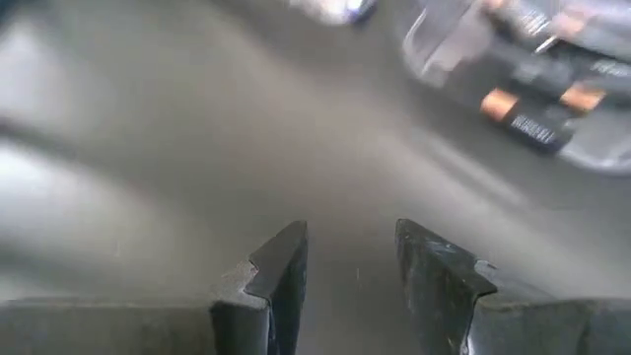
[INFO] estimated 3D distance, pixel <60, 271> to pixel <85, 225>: 0.043m
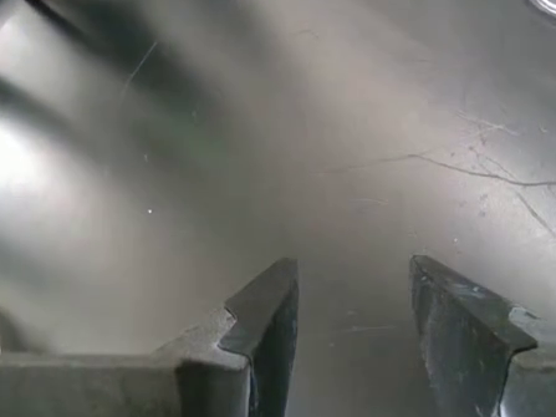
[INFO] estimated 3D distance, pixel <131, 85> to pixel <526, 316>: 0.321m
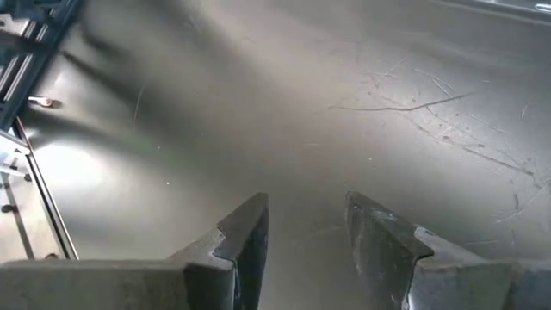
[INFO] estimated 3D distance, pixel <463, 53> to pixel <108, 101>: 0.379m
